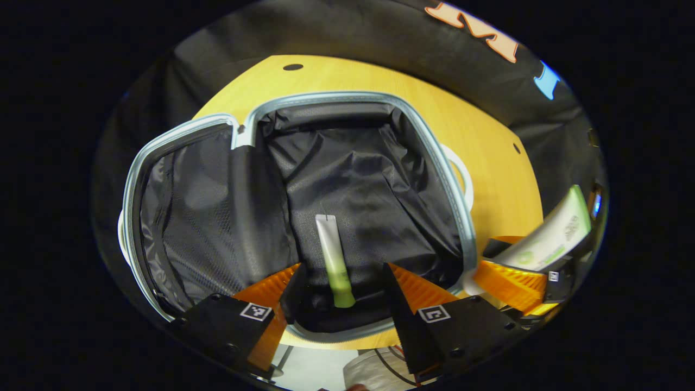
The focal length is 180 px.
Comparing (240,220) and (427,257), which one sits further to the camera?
(427,257)

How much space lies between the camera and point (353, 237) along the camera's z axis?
0.20 metres

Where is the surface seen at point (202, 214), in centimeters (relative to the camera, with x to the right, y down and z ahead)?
(-15.6, 2.0, 13.9)

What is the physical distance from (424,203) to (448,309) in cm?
16.9

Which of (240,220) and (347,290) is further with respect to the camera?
(347,290)

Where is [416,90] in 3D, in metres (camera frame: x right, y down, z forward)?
(0.188, -0.333, 0.359)

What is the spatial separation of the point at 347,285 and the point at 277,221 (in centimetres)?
11.3

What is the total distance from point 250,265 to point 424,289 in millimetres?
132

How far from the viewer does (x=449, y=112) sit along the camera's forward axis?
356 millimetres

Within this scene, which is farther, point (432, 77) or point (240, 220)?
point (432, 77)

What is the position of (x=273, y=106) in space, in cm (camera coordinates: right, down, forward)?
(-9.0, -12.9, 17.3)

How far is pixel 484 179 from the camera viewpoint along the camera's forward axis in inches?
11.75

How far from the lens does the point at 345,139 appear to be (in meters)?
0.24

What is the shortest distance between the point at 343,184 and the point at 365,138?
0.305 ft

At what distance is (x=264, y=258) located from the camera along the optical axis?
0.12 meters

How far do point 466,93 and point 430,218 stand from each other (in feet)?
1.77

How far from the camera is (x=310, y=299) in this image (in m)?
0.17

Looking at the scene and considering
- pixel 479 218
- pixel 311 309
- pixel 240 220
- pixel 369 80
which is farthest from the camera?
pixel 369 80

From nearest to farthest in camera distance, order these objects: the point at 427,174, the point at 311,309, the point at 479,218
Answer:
1. the point at 311,309
2. the point at 427,174
3. the point at 479,218

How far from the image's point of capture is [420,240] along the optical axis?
21.6 centimetres

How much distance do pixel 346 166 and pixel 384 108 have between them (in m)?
0.12

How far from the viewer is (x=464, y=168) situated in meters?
0.23

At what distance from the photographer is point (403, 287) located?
10.1cm
